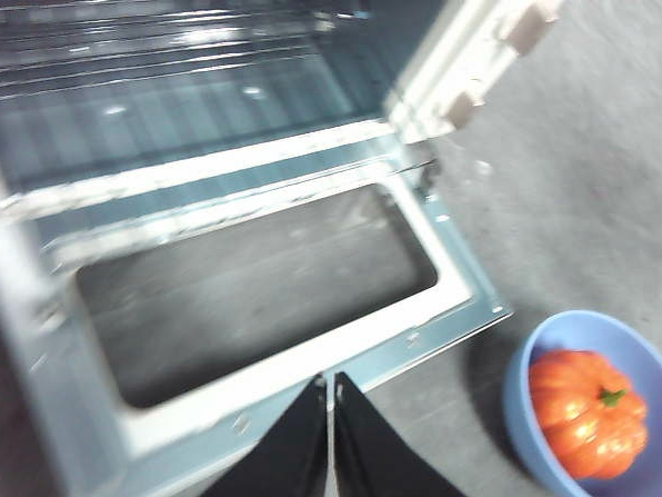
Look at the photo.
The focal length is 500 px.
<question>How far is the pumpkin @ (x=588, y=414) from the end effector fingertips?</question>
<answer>About 25.8cm from the pumpkin @ (x=588, y=414).</answer>
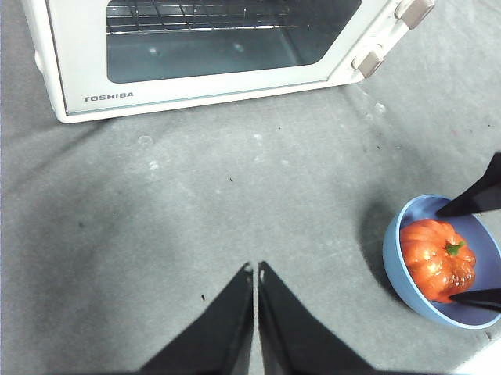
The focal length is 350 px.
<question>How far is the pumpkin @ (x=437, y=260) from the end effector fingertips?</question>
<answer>About 28.5cm from the pumpkin @ (x=437, y=260).</answer>
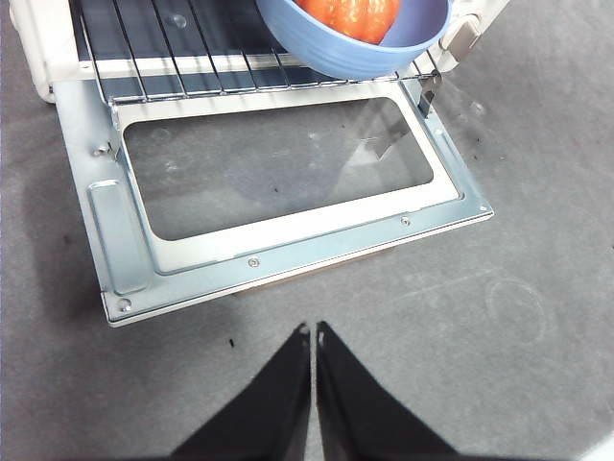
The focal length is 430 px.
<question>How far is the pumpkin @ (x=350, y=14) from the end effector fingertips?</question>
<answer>About 21.9cm from the pumpkin @ (x=350, y=14).</answer>
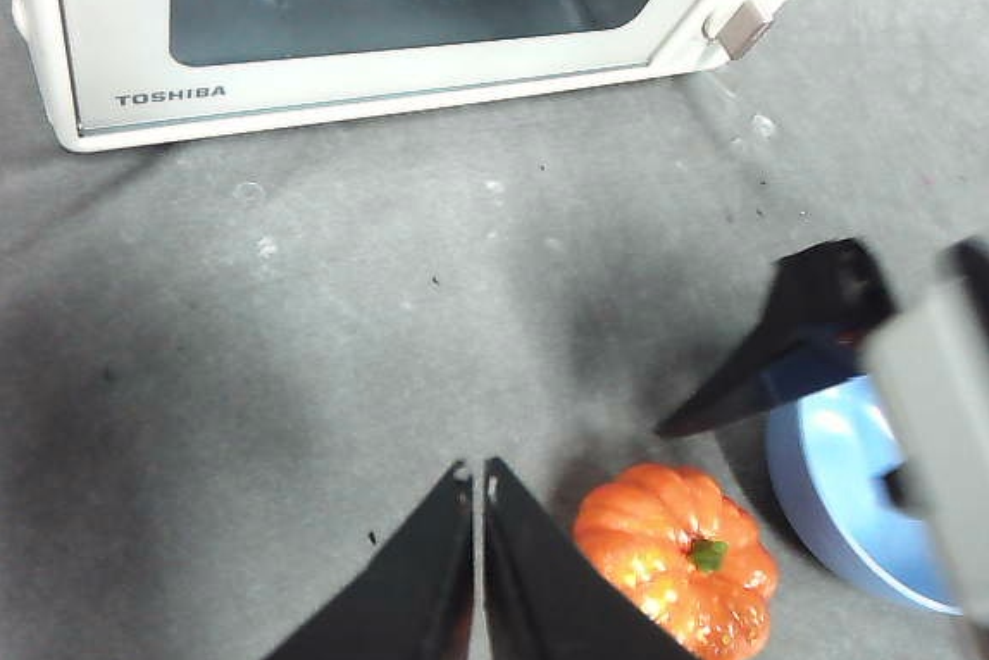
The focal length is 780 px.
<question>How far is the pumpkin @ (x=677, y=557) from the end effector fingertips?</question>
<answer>About 19.3cm from the pumpkin @ (x=677, y=557).</answer>
